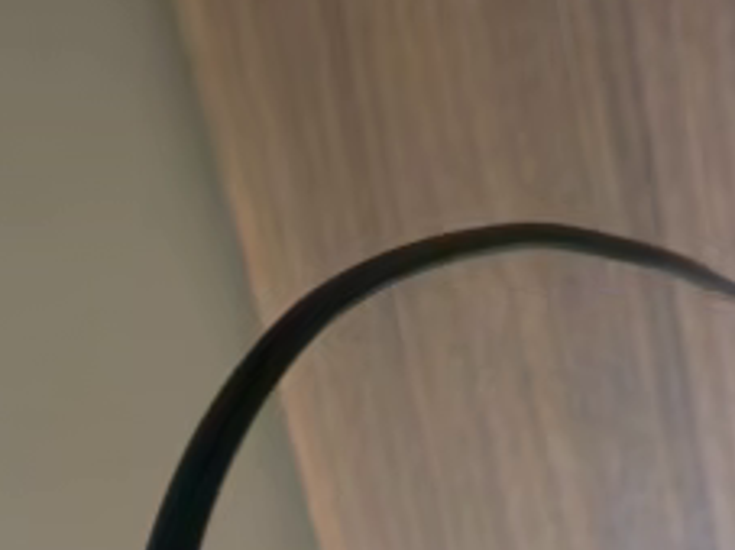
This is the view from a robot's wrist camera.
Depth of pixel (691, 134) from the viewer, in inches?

roughly 14.3 inches

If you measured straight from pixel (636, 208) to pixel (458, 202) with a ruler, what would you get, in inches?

roughly 3.0 inches

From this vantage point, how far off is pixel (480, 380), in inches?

roughly 18.2 inches

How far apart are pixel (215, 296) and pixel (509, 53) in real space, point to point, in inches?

roughly 8.7 inches

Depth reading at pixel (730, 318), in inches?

roughly 14.8 inches

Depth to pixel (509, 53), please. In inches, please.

roughly 15.6 inches

